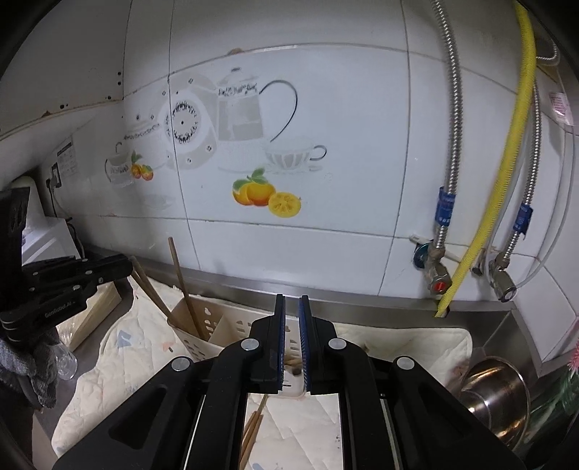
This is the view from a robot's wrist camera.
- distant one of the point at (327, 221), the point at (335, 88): The point at (327, 221).
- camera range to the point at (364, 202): 27.2cm.
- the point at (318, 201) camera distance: 28.8cm.
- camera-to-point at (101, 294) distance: 41.8cm.
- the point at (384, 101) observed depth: 20.0cm.
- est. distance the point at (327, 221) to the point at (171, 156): 26.4cm.
